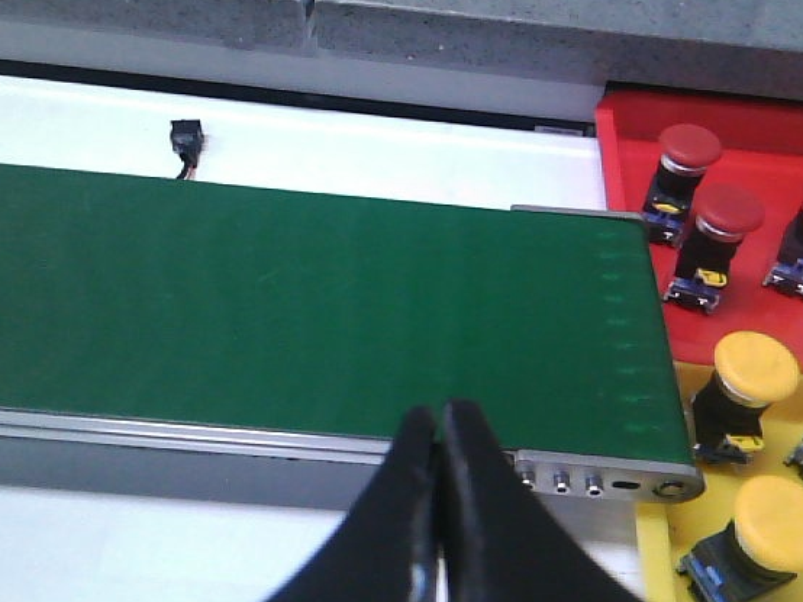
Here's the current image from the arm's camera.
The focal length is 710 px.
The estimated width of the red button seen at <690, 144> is 3.6 cm.
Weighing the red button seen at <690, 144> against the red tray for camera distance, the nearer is the red button.
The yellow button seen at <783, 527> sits 27.4 cm from the camera.
